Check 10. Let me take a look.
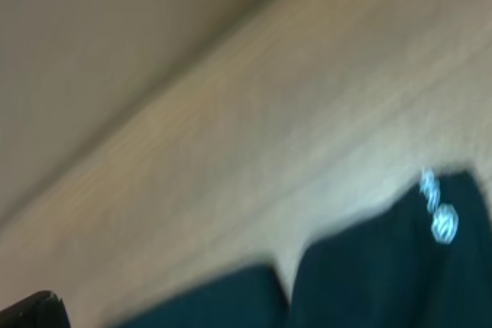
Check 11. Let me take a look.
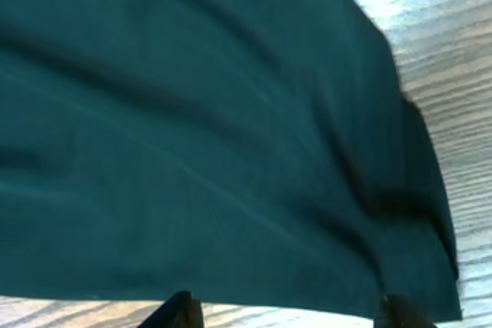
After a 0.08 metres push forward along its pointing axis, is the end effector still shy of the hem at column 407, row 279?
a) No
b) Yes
b) Yes
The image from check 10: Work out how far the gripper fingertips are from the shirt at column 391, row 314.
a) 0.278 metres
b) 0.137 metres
a) 0.278 metres
